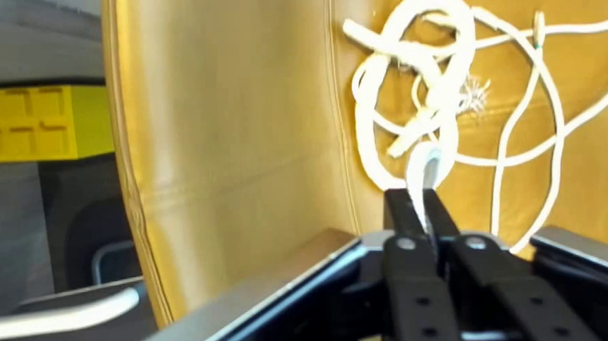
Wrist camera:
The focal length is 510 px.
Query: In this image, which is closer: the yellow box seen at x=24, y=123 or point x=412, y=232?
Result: That would be point x=412, y=232.
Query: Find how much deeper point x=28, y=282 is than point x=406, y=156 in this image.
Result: By about 79 centimetres.
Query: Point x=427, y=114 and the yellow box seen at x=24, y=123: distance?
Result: It comes to 88 centimetres.
